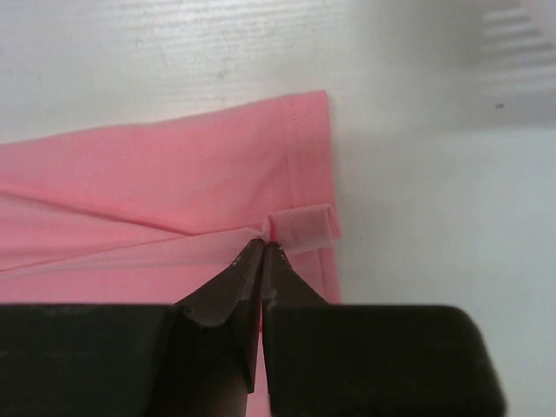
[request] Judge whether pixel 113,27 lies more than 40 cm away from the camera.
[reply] no
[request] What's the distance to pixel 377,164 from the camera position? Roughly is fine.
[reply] 19 cm
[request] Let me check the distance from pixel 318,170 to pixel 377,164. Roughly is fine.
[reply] 4 cm
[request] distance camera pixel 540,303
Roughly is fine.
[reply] 21 cm
